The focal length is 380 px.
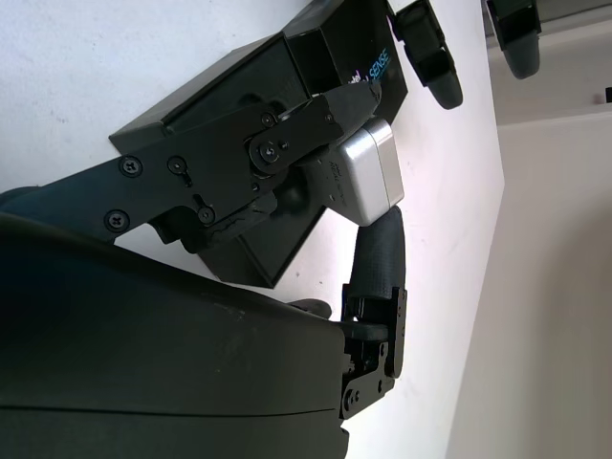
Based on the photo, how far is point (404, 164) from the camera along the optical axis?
0.41 m

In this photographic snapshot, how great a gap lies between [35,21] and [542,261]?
2.625 feet

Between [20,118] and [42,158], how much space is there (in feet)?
0.05

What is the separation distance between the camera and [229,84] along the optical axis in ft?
0.52

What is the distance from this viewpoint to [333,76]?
224 mm

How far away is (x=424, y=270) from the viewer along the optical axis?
47.1 cm

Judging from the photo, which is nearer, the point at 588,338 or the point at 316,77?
the point at 316,77

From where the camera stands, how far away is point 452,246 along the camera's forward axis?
1.840ft

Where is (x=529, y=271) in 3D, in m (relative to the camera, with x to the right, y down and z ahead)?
(0.407, 0.077, 0.707)

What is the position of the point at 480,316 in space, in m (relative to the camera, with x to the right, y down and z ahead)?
(0.302, 0.158, 0.680)

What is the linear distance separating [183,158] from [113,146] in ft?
0.33

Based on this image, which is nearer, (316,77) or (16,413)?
(16,413)

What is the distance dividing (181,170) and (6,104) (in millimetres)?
97

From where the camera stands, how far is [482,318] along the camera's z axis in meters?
0.68

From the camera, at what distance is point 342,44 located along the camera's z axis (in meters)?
0.23

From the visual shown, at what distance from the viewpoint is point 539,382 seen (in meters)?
0.58

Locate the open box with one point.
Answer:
(330, 53)

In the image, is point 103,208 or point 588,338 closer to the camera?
point 103,208
